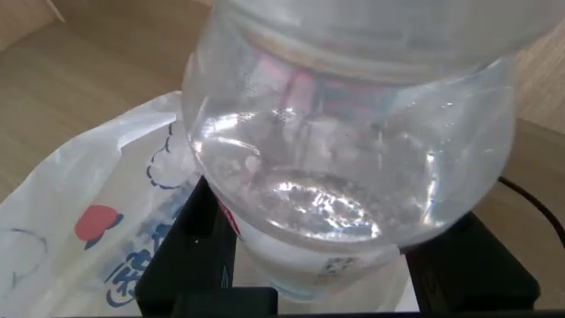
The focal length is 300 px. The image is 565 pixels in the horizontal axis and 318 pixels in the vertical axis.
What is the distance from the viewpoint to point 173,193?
0.752ft

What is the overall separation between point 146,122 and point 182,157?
3.5cm

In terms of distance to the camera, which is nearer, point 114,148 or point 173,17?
point 114,148

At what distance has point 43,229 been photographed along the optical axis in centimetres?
18.2

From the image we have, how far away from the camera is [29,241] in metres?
0.178

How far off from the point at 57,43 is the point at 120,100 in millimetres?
170

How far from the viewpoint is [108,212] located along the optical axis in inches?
8.09

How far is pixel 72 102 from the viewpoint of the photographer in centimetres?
36.1

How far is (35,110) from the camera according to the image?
0.356 m

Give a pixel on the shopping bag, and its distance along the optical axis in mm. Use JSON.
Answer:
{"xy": [93, 233], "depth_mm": 201}

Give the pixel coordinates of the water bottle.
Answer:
(351, 150)

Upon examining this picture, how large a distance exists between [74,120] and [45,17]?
0.681 ft

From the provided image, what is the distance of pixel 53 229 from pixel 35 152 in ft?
0.625

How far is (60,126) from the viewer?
341 mm

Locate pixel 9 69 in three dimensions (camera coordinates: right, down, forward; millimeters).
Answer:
(-360, -118, 398)

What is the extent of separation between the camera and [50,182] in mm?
191

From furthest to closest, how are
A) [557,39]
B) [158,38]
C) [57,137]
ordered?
1. [158,38]
2. [57,137]
3. [557,39]

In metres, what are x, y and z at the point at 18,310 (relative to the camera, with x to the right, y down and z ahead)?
(-0.154, 0.088, 0.177)

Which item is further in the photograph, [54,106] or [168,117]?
[54,106]
